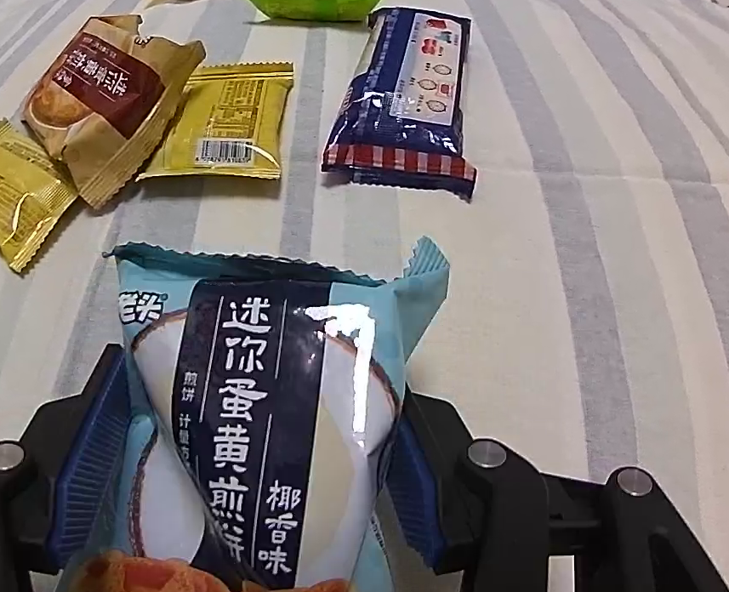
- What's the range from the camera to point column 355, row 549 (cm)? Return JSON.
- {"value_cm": 8.9}
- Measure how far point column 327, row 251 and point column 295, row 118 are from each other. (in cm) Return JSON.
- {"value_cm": 7.1}
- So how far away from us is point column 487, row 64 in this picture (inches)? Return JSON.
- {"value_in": 9.5}
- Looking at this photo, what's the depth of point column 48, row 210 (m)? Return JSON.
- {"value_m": 0.173}
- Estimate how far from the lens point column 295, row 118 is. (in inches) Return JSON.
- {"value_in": 8.3}
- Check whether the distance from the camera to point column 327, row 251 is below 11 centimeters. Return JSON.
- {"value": false}
